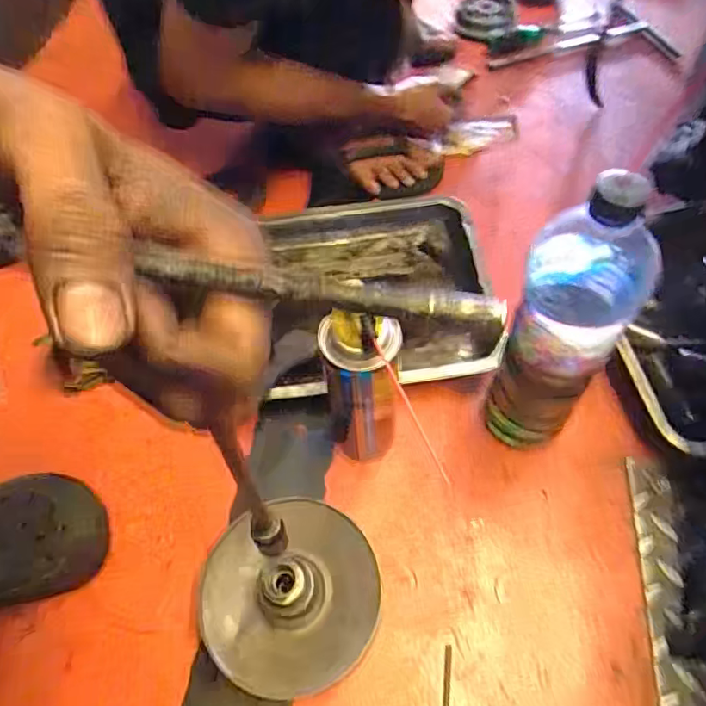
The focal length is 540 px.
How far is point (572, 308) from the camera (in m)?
0.403
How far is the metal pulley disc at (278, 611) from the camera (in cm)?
46.4
